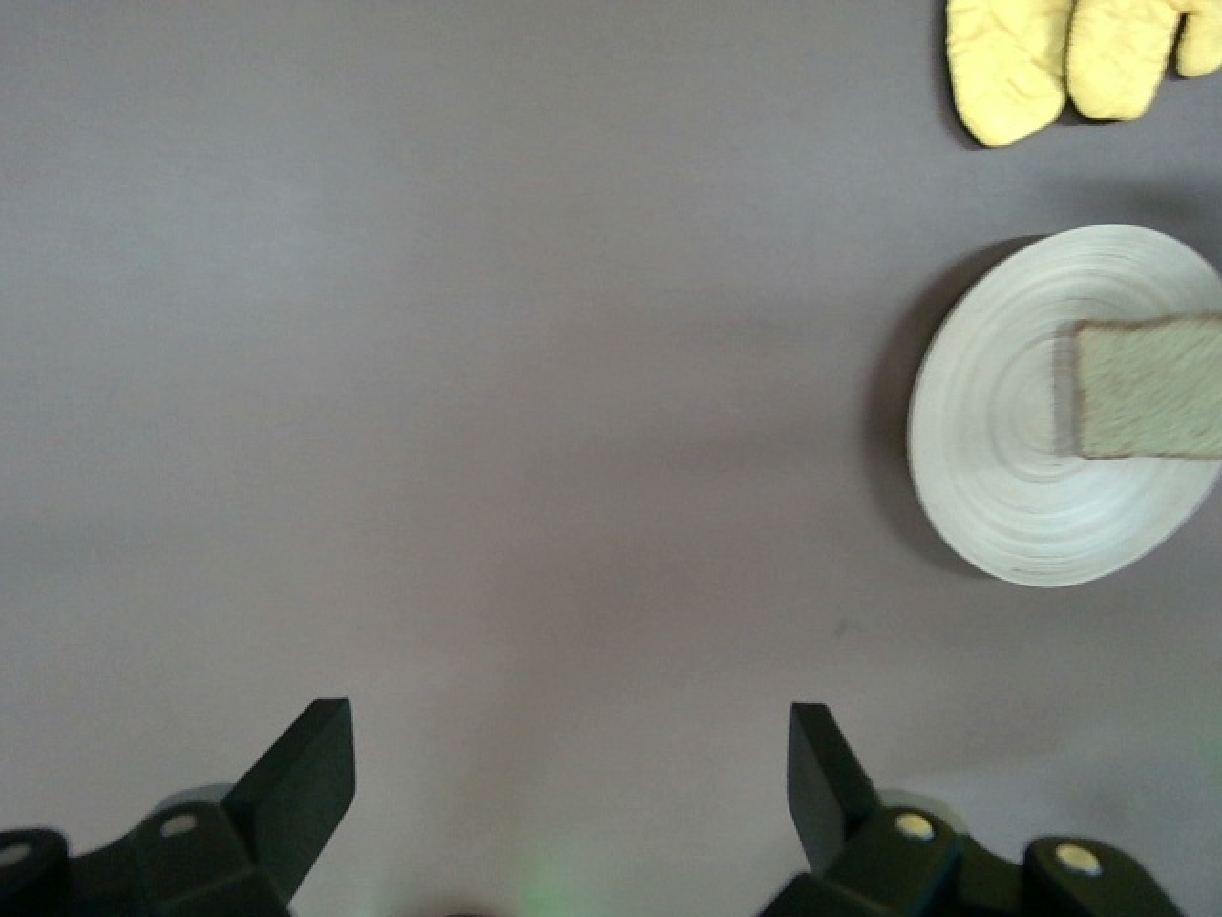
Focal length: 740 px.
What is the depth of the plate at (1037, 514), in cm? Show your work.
Real size ≈ 29.9 cm
Edge pixels: (1065, 232), (1065, 585)
Size in pixels = 585 - 232 = 353 px
Depth = focal length * real size / size in pixels = 740 * 29.9 / 353 = 62.7 cm
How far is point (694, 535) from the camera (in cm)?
62.2
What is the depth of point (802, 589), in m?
0.652
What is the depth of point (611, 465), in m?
0.594
